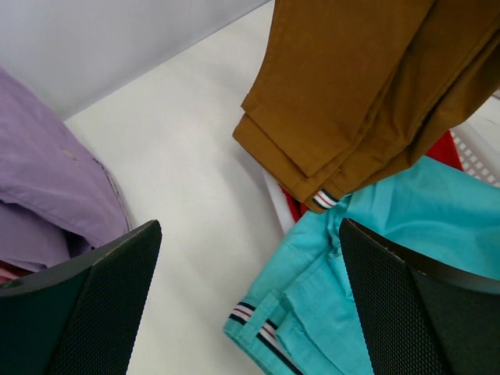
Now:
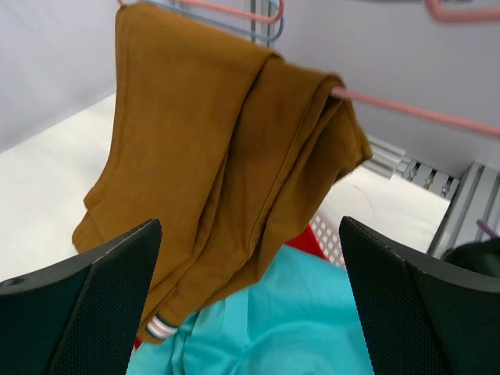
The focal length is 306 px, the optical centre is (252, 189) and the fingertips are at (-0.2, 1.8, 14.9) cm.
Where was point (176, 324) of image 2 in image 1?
[337, 198]
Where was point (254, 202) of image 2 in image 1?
[426, 92]
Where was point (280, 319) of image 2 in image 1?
[416, 216]
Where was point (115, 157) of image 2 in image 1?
[269, 64]
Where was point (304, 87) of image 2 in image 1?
out of view
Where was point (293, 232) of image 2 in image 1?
[457, 120]
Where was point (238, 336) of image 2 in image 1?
[380, 221]
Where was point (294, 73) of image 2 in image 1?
out of view
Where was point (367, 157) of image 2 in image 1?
out of view
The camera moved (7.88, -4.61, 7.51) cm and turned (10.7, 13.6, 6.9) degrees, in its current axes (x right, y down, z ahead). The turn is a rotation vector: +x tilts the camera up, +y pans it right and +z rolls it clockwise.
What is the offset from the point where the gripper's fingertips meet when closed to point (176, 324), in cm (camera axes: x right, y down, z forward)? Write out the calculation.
In image 1: (337, 198)
Lens distortion: small
Corrected for the turn = (337, 198) rotated by (-10.7, -13.6, -6.9) degrees = (267, 249)
Shift in x = 267 - 176 = 91 px
Pixels from centre = 267 - 252 = 15 px
Depth = (focal length * move right - pixels from centre * move ahead) / shift = (306 * 7.88 - 15 * 7.51) / 91 = (2411.28 - 112.65) / 91 = 2298.63 / 91 = 25.3 cm
Right of the camera = (x - centre x) * depth / focal length = (176 - 252) * 25.3 / 306 = -6.3 cm
Down from the camera = (y - centre y) * depth / focal length = (324 - 189) * 25.3 / 306 = 11.2 cm
Offset = (right, down, depth) - fingertips = (-6.3, 11.2, 25.3) - (-0.2, 1.8, 14.9) = (-6.1, 9.4, 10.4) cm
Would the fingertips close on that exact spot? no
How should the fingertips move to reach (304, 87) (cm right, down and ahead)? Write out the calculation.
In image 1: out of view, so can't triangulate
Depth by eye ~ 17.3 cm
Right of the camera = (x - centre x) * depth / focal length = (304 - 252) * 17.3 / 306 = 2.9 cm
Down from the camera = (y - centre y) * depth / focal length = (87 - 189) * 17.3 / 306 = -5.8 cm
Offset = (right, down, depth) - fingertips = (2.9, -5.8, 17.3) - (-0.2, 1.8, 14.9) = (3.1, -7.6, 2.4) cm
Would the fingertips close on that exact spot? no
